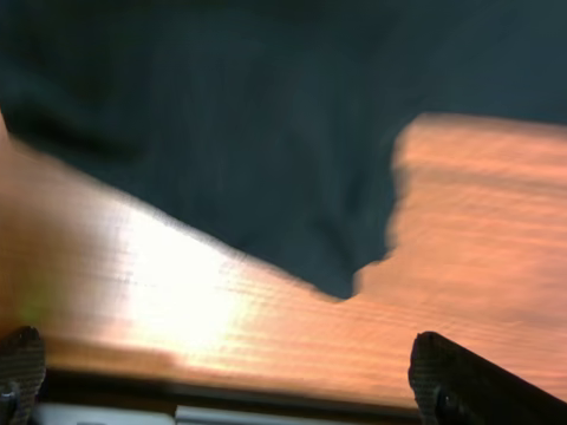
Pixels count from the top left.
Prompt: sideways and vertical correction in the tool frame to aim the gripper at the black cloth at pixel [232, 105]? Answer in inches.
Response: Right 0.1 inches, then up 1.6 inches.

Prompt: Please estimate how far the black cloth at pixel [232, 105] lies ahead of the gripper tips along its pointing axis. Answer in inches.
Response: 4.2 inches.

